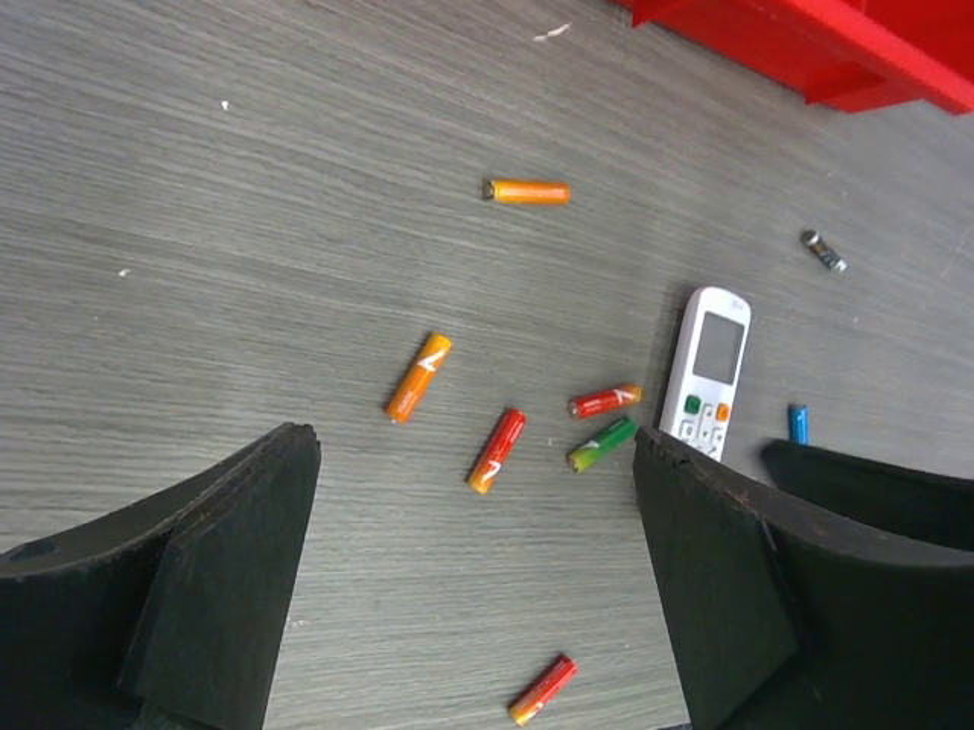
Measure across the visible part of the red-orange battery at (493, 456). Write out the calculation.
True size ~ 4.3 cm
Opposite edges: (475, 490), (519, 410)
Size in pixels = sqrt((519 - 475)**2 + (490 - 410)**2) = 91 px
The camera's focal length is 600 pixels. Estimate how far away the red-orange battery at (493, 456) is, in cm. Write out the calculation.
Depth = focal length * true size / size in pixels = 600 * 4.3 / 91 = 28.4 cm
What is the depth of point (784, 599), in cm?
7.7
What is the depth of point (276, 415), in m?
0.24
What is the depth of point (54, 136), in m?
0.20
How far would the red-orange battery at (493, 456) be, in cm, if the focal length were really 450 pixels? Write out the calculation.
Depth = focal length * true size / size in pixels = 450 * 4.3 / 91 = 21.3 cm
